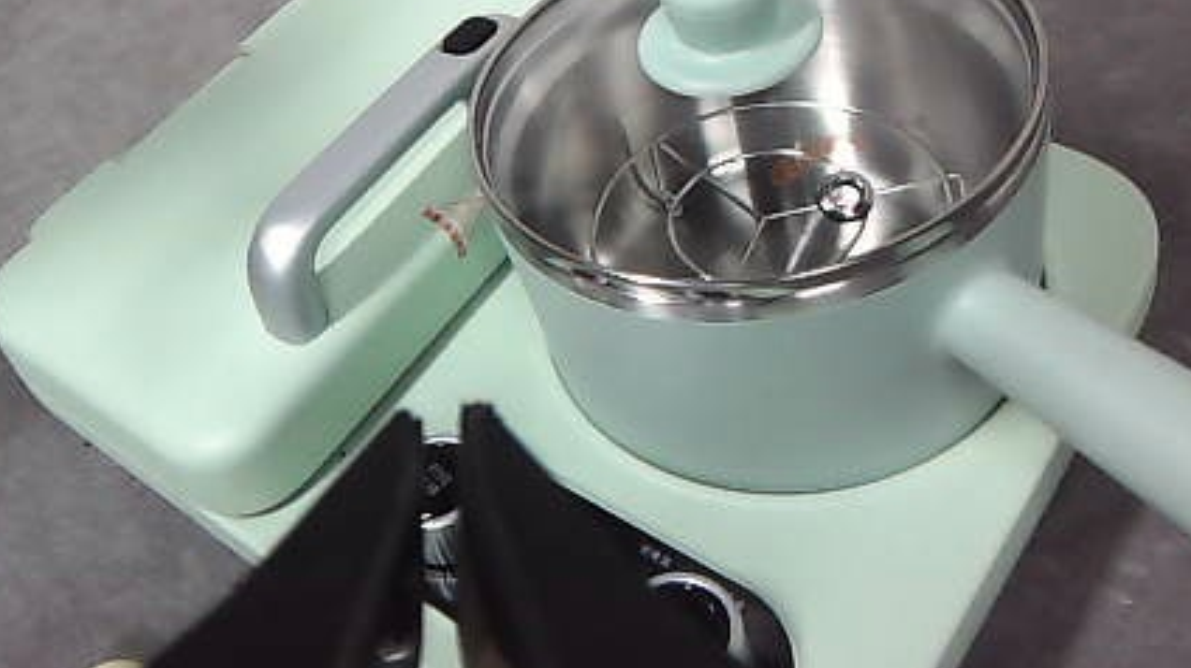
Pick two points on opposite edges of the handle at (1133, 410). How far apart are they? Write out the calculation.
Real size ≈ 2.8 cm
Endpoints: (1096, 460), (1172, 359)
Size in the image = √((1172 - 1096)² + (460 - 359)²) = 126 px
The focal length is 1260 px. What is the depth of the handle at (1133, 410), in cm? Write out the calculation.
Distance = focal length × real size / size in the image = 1260 × 2.8 / 126 = 28.0 cm
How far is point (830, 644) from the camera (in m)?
0.326
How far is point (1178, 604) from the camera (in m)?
0.359
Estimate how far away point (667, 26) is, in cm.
34.3
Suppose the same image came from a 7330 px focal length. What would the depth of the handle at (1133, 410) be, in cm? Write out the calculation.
Distance = focal length × real size / size in the image = 7330 × 2.8 / 126 = 162.9 cm
